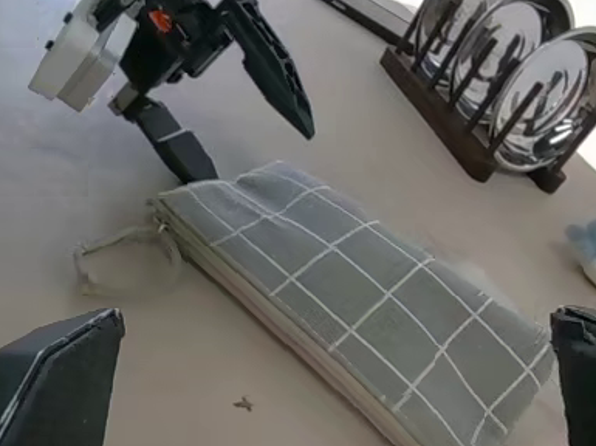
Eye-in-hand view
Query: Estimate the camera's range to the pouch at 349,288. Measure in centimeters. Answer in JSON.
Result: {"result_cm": 32.8}
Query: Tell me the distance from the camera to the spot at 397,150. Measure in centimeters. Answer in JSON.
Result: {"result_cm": 56.0}
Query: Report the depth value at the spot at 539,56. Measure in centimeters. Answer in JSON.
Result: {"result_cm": 57.8}
